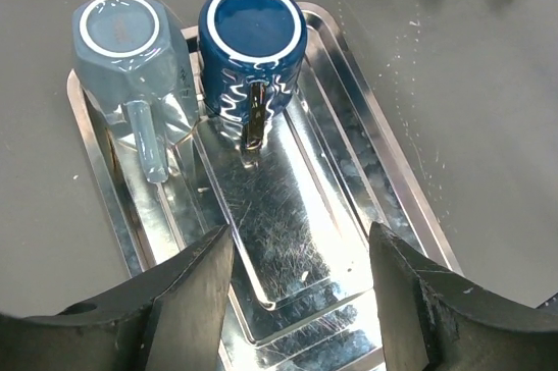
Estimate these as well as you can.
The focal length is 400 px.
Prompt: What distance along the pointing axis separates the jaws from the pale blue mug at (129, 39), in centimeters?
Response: The pale blue mug at (129, 39) is 14.4 cm ahead.

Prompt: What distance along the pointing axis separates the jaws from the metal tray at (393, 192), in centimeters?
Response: The metal tray at (393, 192) is 15.4 cm ahead.

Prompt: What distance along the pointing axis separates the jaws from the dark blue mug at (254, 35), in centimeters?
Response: The dark blue mug at (254, 35) is 19.2 cm ahead.

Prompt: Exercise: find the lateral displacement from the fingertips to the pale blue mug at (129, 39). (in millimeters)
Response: 107 mm to the left, roughly.

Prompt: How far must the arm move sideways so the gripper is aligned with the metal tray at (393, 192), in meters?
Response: It's 0.088 m to the right.

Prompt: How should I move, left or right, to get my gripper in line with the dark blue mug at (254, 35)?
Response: Left, judging by the image.

